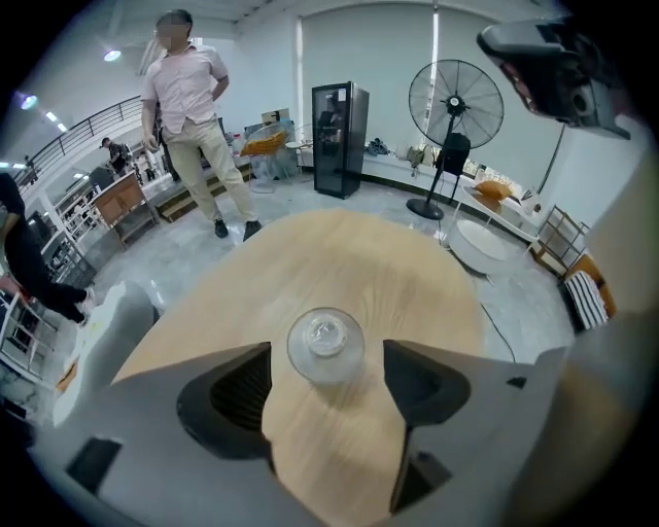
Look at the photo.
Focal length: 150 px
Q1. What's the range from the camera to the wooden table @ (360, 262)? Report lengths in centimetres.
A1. 31.3 centimetres

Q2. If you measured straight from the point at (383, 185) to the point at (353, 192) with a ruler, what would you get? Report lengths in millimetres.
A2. 580 millimetres

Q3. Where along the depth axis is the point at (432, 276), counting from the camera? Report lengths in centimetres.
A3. 28.9 centimetres

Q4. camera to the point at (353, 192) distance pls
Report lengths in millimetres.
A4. 1739 millimetres

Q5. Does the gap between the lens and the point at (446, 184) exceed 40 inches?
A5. yep

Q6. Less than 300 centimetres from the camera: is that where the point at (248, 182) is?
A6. yep

